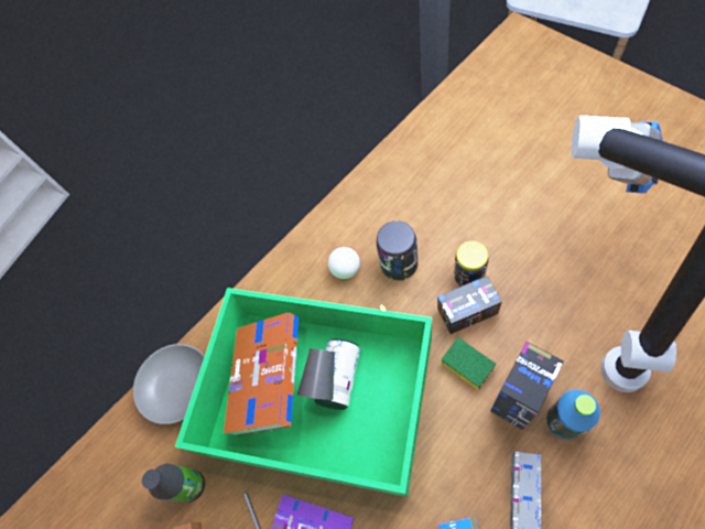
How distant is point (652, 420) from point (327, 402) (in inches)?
23.33

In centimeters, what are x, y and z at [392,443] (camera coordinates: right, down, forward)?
(7.5, 33.4, 99.9)

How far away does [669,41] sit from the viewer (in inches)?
87.87

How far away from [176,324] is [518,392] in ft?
4.689

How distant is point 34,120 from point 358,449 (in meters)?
2.325

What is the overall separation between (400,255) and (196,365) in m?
0.475

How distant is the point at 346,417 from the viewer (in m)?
1.032

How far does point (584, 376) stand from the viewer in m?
1.006

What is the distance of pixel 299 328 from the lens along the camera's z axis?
1.124 m

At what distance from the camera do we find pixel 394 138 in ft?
4.305

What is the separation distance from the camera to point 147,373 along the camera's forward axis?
3.637 ft

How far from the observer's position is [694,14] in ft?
7.472

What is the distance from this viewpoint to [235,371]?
3.326ft

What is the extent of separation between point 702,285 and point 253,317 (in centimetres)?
81.6

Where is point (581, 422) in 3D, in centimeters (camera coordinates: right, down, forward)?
(37.4, 25.9, 86.4)

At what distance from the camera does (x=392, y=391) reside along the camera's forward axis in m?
1.041

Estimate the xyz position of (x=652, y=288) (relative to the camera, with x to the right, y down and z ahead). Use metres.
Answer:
(0.607, 0.048, 1.062)
